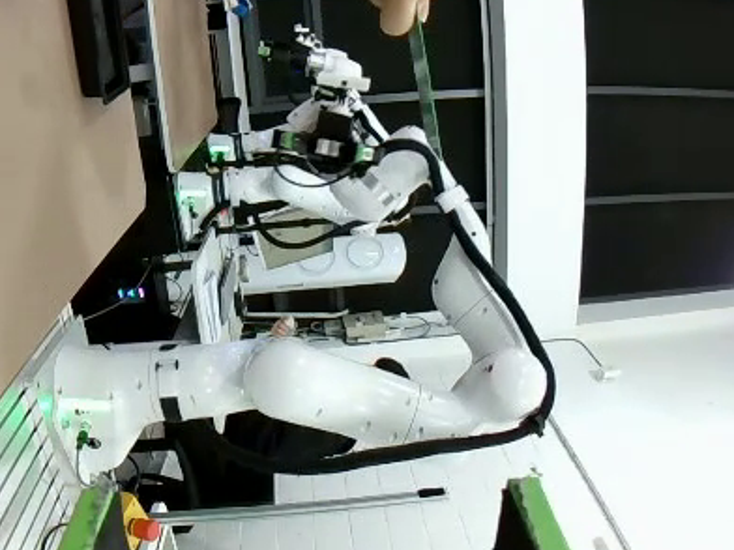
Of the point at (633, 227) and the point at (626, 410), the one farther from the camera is the point at (633, 227).
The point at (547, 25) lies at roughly 4.44 meters from the camera.
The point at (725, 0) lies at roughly 4.56 meters from the camera.
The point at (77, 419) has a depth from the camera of 0.89 meters.
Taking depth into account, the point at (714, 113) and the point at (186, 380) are 5.21 meters apart.
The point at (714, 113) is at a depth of 4.89 meters.
